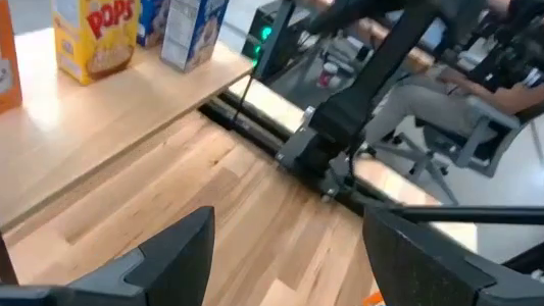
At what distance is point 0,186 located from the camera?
0.248 metres

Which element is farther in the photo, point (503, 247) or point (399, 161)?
point (399, 161)

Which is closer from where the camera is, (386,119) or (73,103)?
(73,103)

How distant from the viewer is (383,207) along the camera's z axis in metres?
0.574

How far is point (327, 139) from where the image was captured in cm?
55.6

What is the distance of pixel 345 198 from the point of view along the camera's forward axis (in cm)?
59.1

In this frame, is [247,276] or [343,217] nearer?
[247,276]

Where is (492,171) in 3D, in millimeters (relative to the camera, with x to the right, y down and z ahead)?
(1183, 102, 1787)

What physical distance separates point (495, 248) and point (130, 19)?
754 millimetres

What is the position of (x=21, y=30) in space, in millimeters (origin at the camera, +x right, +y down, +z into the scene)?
(-1434, -705, 1865)

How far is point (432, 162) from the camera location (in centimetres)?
216.3

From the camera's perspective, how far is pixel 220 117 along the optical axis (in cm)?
62.2

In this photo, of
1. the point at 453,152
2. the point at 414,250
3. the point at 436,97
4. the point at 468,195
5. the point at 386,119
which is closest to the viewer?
the point at 414,250

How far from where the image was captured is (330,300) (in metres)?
0.456

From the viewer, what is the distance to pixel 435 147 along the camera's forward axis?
77.59 inches

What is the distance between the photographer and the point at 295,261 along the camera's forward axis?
47.8cm

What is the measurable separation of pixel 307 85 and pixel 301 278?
1883 mm

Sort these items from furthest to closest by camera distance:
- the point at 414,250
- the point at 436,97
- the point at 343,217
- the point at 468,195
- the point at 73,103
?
1. the point at 468,195
2. the point at 436,97
3. the point at 343,217
4. the point at 73,103
5. the point at 414,250

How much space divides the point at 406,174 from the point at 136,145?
2.150m

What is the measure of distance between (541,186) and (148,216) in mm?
3420

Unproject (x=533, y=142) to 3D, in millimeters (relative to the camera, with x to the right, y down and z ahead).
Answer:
(2682, -108, 3434)

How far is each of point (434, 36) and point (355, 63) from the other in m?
0.815

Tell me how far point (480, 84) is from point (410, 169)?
90.4cm
